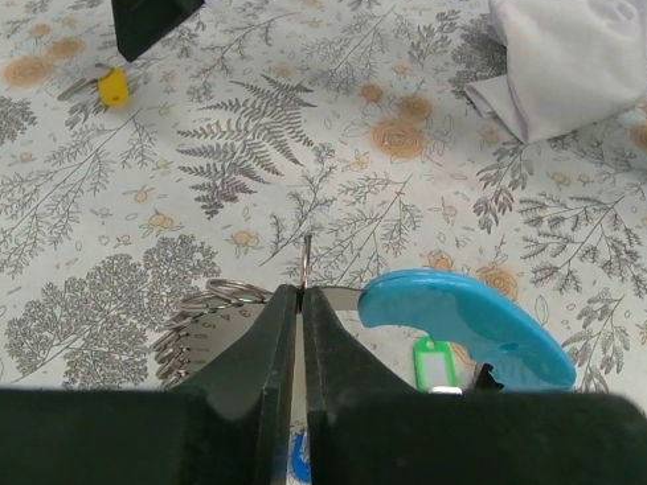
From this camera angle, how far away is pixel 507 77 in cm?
44.0

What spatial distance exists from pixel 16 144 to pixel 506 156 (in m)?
0.37

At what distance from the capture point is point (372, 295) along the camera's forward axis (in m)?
0.16

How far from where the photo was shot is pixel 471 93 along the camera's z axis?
1.439ft

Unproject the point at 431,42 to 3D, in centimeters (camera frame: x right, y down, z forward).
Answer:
(10.2, -18.9, 48.4)

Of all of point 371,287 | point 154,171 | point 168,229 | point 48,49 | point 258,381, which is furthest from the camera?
point 48,49

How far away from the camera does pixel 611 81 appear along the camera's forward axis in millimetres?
437

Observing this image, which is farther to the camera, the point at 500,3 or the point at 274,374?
the point at 500,3

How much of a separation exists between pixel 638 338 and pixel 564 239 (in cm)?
7.9

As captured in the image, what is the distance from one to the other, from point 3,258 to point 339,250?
0.21 meters

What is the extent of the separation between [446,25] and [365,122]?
0.17 meters

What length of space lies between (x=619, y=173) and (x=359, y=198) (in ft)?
0.69

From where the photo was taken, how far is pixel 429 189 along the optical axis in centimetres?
38.1

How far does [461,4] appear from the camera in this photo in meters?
0.53

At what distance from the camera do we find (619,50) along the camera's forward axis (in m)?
0.44

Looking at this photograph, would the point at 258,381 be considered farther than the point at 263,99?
No

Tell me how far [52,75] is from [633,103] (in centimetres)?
49.3

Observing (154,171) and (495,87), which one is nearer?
(154,171)

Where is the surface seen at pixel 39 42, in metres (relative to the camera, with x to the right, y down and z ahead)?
(-0.251, -0.176, 0.439)

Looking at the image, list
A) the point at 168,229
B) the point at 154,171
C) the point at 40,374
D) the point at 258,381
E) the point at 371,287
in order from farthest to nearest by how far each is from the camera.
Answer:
the point at 154,171, the point at 168,229, the point at 40,374, the point at 371,287, the point at 258,381

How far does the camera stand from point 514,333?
166 millimetres

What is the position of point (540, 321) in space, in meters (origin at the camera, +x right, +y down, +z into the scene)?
(0.136, 0.050, 0.327)

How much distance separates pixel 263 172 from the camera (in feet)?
1.24
